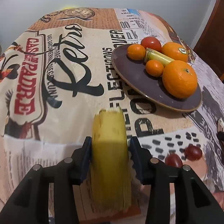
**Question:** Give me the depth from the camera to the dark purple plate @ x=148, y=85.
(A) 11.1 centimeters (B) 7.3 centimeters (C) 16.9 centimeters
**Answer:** C

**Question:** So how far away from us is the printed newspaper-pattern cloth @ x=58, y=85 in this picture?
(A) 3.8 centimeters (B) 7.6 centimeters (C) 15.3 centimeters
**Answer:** C

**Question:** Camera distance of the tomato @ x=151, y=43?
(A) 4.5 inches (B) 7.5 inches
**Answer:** B

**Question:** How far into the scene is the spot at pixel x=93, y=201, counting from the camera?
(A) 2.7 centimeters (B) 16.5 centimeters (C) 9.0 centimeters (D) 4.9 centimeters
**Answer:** C

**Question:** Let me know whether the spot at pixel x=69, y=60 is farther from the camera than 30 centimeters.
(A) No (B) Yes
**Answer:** A

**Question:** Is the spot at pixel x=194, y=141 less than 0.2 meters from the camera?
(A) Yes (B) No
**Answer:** A

